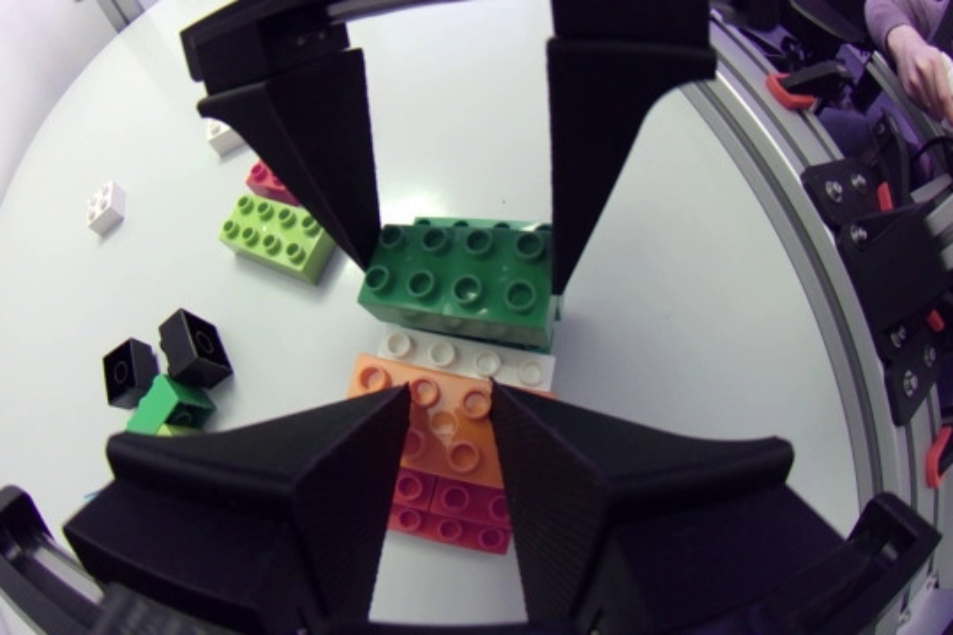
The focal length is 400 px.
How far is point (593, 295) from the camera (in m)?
0.18
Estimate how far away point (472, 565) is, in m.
0.14
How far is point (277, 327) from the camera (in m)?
0.19
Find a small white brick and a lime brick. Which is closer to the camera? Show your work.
Small white brick: at (443, 353), depth ≈ 13.8 cm
Lime brick: at (272, 231), depth ≈ 18.6 cm
Depths: 13.8 < 18.6
Closer to the camera: small white brick
